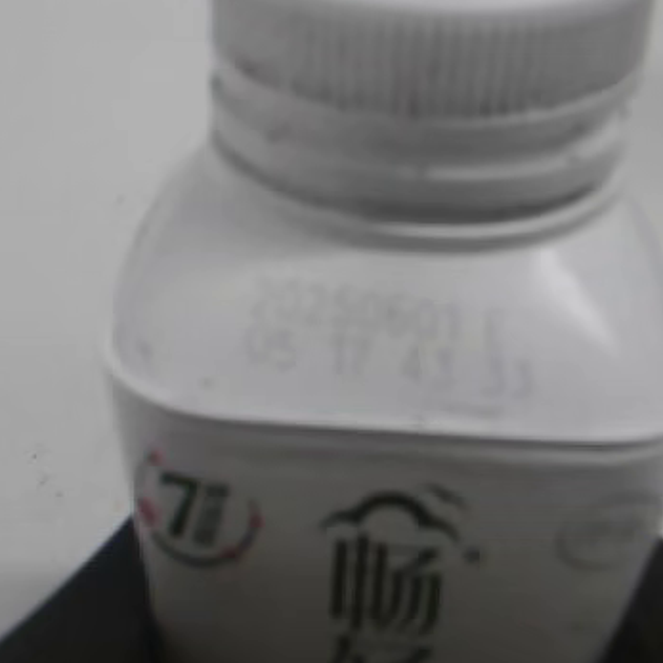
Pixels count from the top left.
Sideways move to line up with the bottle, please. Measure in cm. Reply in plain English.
Roughly 0.5 centimeters left for the bottle.
